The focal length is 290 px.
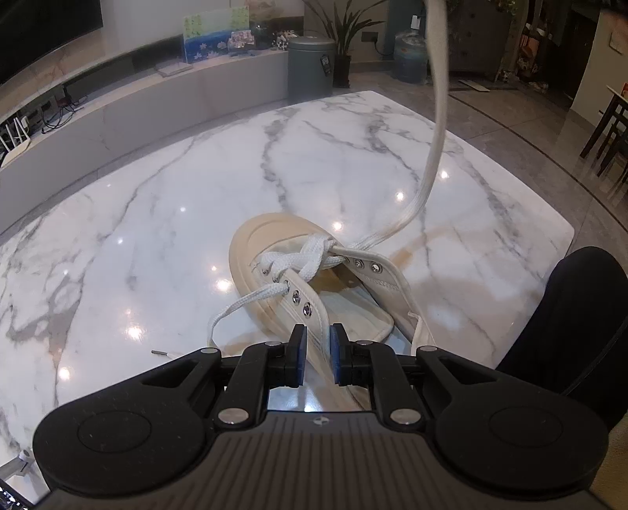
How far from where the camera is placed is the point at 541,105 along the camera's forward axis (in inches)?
93.67

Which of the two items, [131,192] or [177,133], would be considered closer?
[131,192]

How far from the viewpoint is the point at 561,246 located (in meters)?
0.355

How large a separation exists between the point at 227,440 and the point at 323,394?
0.646 ft

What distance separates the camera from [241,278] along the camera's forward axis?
0.239 meters

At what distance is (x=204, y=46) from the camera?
1179 mm

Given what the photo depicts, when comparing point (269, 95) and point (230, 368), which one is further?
point (269, 95)

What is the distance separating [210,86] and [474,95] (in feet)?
6.853

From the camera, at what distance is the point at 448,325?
0.899ft

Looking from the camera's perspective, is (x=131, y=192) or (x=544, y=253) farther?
(x=131, y=192)

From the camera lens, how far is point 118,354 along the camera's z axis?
0.768 feet

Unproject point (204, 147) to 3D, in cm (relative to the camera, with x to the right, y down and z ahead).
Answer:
(-19.9, -19.7, 45.4)

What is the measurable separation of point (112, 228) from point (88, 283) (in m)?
0.093

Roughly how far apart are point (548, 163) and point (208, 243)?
2.009m

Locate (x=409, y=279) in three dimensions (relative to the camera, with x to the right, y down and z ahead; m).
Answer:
(0.098, 0.020, 0.307)

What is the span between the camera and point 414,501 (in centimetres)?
3.4

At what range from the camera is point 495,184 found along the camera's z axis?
0.435m
